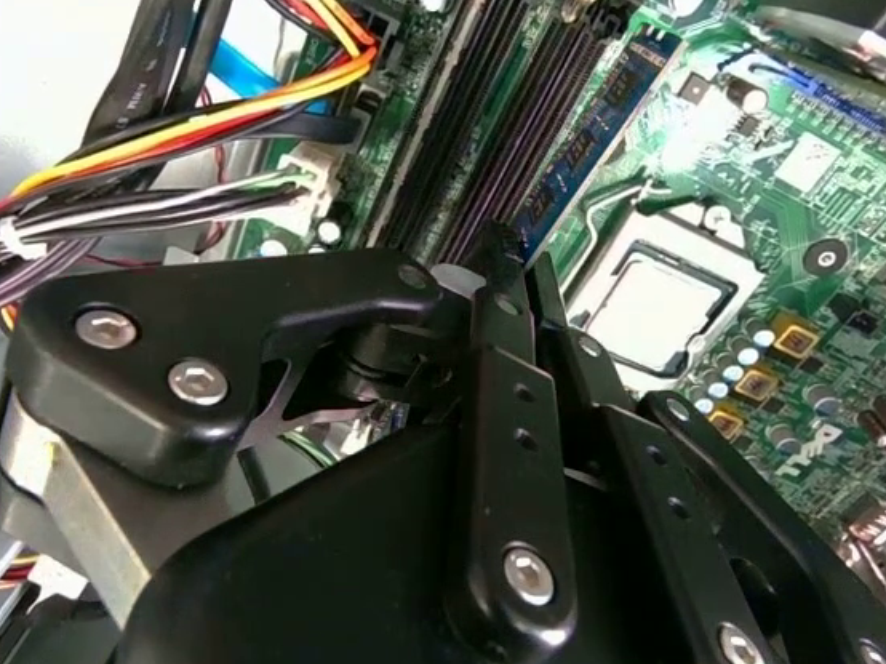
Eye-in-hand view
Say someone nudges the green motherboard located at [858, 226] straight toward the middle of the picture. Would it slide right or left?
Left
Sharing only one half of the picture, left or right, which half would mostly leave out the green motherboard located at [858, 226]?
Left
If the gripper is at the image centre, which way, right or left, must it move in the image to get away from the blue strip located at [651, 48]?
Left
